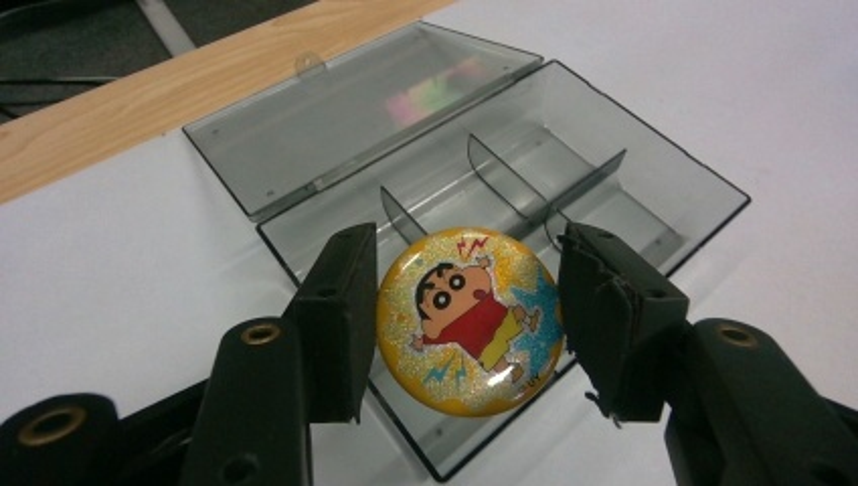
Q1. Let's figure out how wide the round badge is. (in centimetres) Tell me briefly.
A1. Just about 4 cm.

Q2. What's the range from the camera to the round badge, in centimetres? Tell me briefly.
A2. Estimated at 9 cm.

